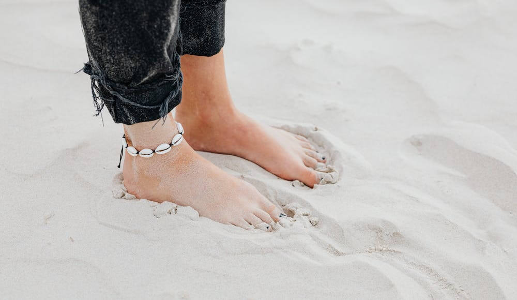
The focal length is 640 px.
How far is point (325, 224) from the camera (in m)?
1.007
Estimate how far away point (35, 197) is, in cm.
102.0
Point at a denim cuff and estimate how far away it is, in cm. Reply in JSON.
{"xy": [136, 96], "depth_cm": 88.4}
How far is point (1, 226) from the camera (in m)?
0.966
